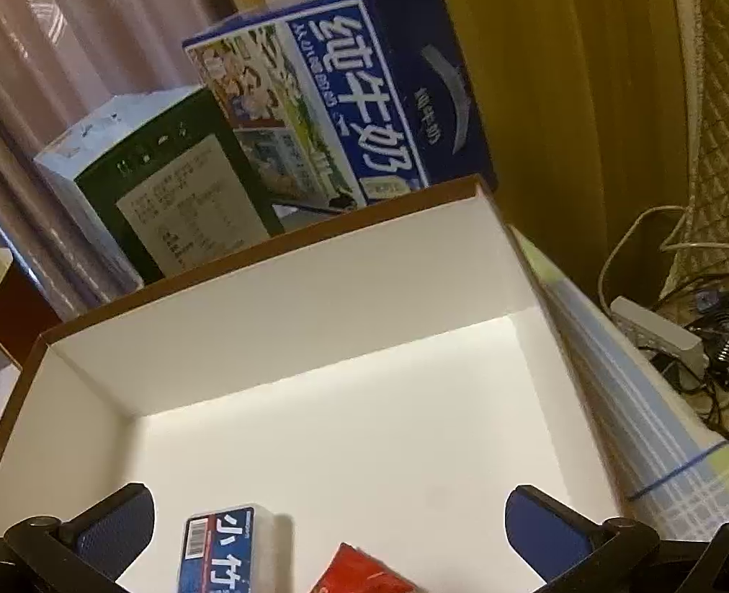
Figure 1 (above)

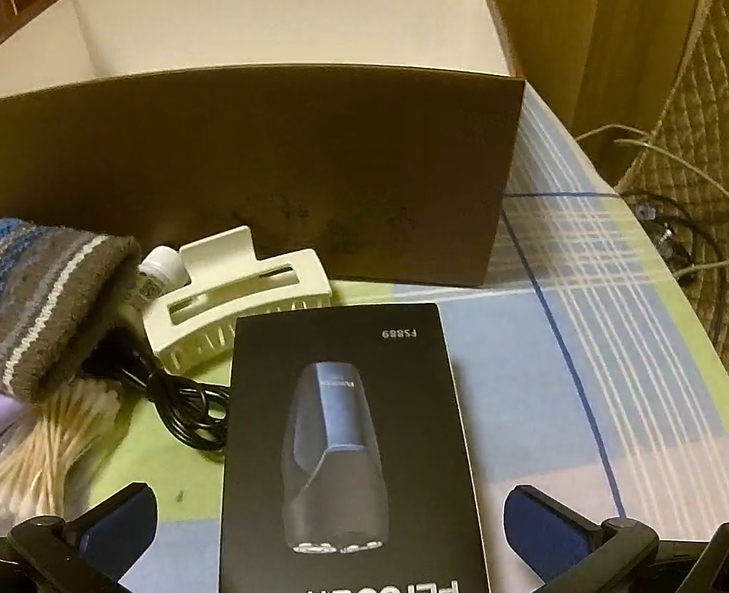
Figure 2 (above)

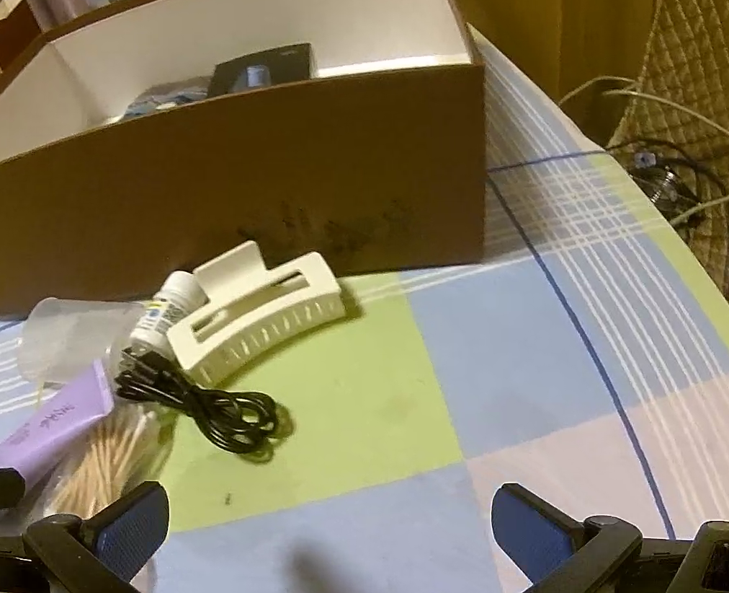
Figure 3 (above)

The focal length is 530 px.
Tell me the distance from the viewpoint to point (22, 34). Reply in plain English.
It's about 18.3 in away.
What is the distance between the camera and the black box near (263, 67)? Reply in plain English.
14.7 in.
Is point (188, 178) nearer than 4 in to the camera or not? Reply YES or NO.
NO
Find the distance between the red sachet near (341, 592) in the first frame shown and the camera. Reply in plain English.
Looks like 9.6 in.
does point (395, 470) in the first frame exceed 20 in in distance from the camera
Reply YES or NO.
NO
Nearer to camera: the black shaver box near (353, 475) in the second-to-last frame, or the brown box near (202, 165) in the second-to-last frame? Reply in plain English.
That would be the black shaver box.
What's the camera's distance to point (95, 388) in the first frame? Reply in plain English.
It's about 15.7 in away.
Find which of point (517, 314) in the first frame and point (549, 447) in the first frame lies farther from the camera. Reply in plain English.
Point (517, 314) in the first frame is the more distant one.
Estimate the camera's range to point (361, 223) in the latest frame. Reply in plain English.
It's 10.3 in away.
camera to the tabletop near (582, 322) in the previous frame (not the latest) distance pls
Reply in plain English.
Roughly 10.1 in.
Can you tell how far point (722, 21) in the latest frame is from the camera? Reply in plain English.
Approximately 21.1 in.
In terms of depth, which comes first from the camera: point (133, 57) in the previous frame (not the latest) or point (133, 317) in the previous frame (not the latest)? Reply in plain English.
Looks like point (133, 317) in the previous frame (not the latest).
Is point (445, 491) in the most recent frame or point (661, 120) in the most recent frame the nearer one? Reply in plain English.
Point (445, 491) in the most recent frame is nearer the lens.
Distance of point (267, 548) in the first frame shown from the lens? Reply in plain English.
The depth is 11.7 in.
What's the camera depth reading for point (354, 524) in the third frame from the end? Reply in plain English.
Around 11.7 in.
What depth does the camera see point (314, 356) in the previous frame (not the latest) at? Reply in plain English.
Around 7.5 in.
